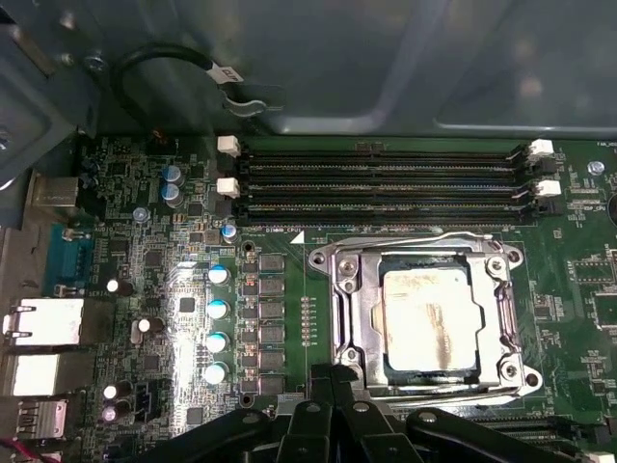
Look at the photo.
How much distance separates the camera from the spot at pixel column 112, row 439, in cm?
Approximately 15.3 centimeters.

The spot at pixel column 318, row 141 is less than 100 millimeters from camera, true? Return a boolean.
False

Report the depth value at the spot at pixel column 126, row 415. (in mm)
Approximately 151 millimeters.

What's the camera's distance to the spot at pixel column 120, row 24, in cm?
Approximately 12.3 centimeters.

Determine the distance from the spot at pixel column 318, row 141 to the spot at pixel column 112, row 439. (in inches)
Approximately 6.3 inches.

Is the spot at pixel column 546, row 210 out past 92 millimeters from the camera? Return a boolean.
True

